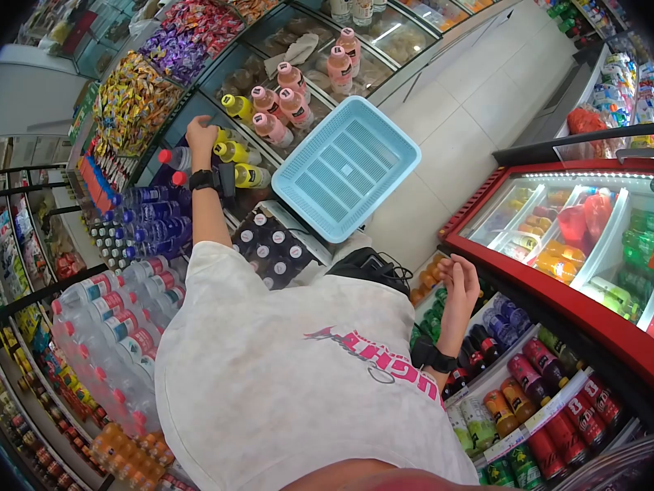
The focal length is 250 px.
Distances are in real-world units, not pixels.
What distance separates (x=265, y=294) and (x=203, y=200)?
0.233 meters

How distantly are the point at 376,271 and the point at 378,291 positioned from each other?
60 mm

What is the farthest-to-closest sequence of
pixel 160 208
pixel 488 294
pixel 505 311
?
pixel 488 294, pixel 505 311, pixel 160 208

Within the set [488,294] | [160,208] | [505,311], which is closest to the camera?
[160,208]

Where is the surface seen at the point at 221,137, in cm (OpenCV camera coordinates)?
(-26.7, -27.3, 55.4)

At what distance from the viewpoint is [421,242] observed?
1.479 metres

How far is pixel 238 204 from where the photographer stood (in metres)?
0.831

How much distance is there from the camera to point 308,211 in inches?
26.52

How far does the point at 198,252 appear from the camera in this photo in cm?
36.7

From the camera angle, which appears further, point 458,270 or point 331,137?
point 331,137

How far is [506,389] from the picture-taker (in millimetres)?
515

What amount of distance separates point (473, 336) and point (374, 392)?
75.4cm

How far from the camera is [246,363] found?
0.199 m

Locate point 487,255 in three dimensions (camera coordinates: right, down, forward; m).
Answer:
(0.645, 0.035, 0.861)

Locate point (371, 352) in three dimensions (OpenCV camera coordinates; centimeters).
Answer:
(5.5, 13.1, 28.7)

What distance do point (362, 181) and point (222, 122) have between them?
608 mm

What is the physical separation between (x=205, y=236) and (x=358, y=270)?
320 millimetres

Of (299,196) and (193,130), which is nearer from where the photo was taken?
(193,130)

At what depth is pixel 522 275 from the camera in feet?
2.065

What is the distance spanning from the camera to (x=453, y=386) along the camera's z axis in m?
0.687

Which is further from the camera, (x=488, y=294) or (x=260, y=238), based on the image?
(x=488, y=294)

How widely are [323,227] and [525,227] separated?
3.122 feet

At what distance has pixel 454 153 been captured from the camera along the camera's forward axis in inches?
53.20
